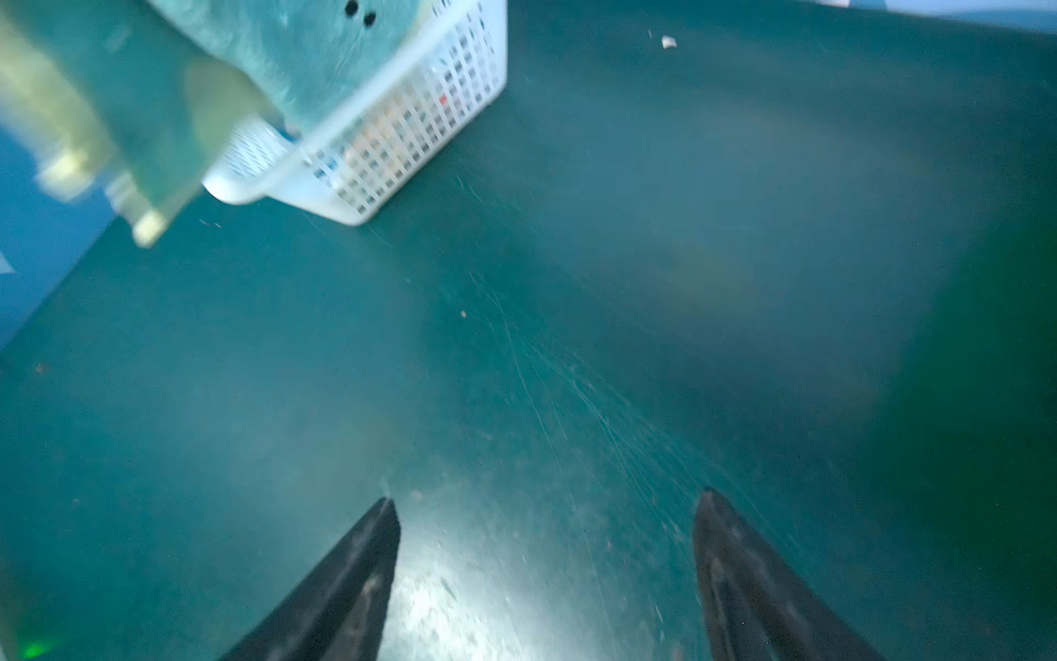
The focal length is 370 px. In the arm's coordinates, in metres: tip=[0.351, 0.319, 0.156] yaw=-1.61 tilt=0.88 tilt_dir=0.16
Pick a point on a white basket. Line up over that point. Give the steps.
White basket: at (343, 171)
Spot straight below the gripper: (581, 489)
Gap right in the image ≈ -0.151 m
Gap up in the image ≈ 0.195 m
Image right, in the arm's axes = (cos(yaw), sin(yaw)) = (cos(-1.61), sin(-1.61)) = (-0.039, -0.999)
Image up, in the arm's axes = (-sin(yaw), cos(yaw)) = (0.999, -0.039)
Move = gap right × image right + gap up × image up = -0.151 × (-0.039, -0.999) + 0.195 × (0.999, -0.039) = (0.201, 0.143) m
New position = tip + move = (0.351, 0.319) + (0.201, 0.143) = (0.552, 0.462) m
Length of the move = √(0.201² + 0.143²) = 0.247 m
Already lined up (within 0.02 m)? 0.247 ≥ 0.02, so no
